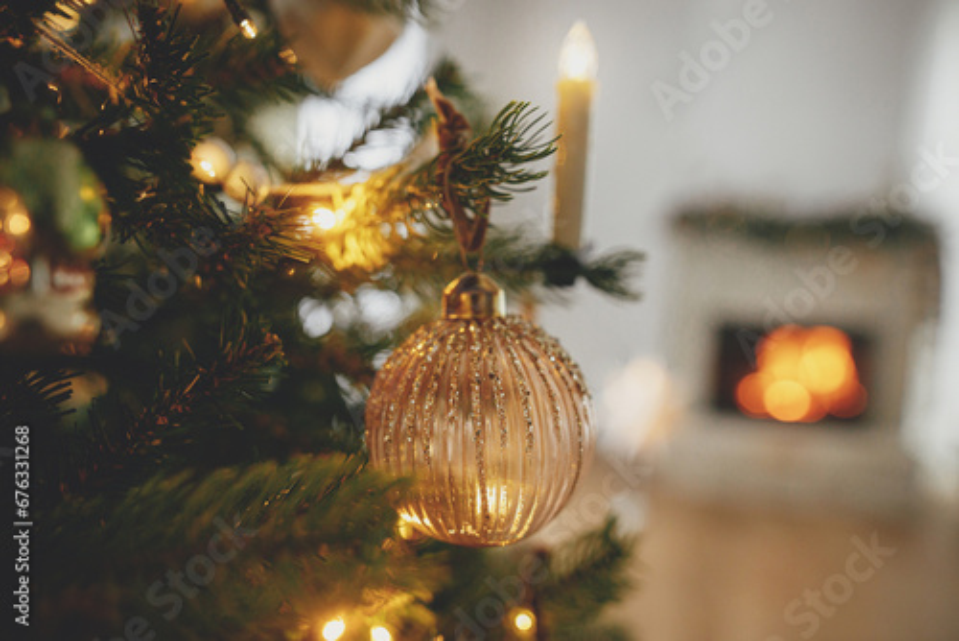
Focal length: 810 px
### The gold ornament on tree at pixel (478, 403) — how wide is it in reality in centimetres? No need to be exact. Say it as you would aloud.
Seven centimetres

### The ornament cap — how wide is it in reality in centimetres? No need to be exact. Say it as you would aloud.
Two centimetres

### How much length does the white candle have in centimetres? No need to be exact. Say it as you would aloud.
Ten centimetres

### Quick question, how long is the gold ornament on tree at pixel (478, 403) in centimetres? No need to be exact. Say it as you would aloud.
Sixteen centimetres

